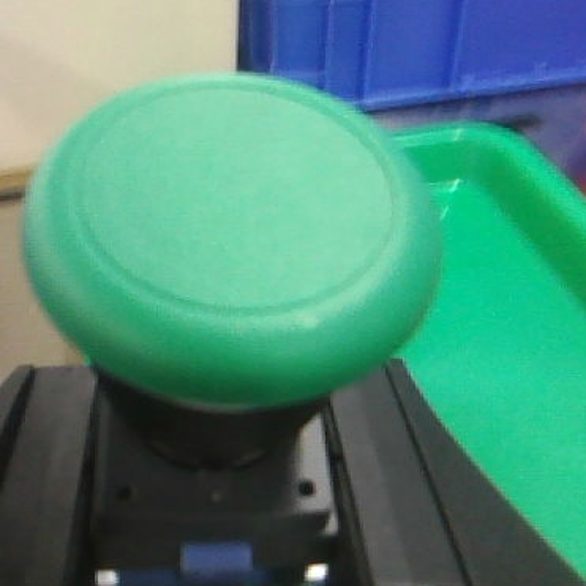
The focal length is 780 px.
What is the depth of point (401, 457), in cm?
9.4
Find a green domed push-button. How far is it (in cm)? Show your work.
Position in the image: (232, 245)
Edge pixels: (26, 241), (439, 241)
Size in the image = 439 - 26 = 413 px
Actual size ≈ 4.0 cm
Depth = focal length · actual size / size in the image = 780 · 4.0 / 413 = 7.6 cm
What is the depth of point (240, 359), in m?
0.065
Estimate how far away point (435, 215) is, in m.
0.078
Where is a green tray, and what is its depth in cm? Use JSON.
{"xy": [572, 371], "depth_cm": 34.7}
